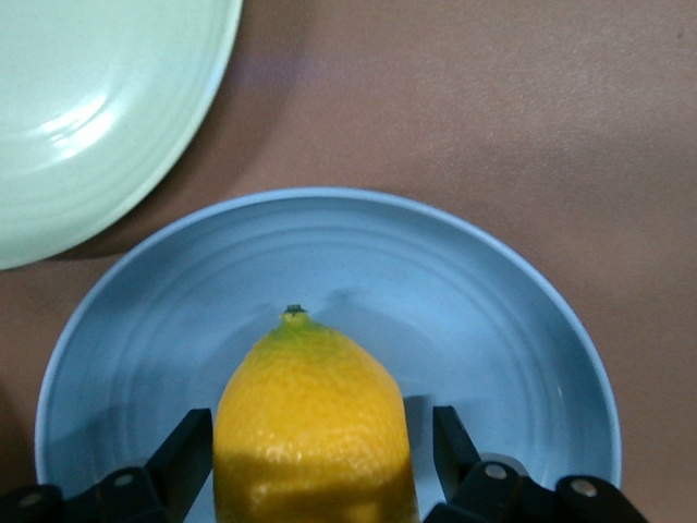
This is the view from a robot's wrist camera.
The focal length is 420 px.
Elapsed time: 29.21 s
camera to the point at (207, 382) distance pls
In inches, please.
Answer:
Looks like 6.2 inches.
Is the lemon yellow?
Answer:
Yes, the lemon is yellow.
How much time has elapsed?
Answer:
The elapsed time is 29.21 s.
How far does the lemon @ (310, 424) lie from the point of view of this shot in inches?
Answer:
Roughly 4.0 inches from the viewpoint.
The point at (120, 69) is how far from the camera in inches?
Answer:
5.3 inches from the camera.
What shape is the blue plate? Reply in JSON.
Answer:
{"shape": "round"}
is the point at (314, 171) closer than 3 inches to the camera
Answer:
no
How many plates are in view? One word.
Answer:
Two
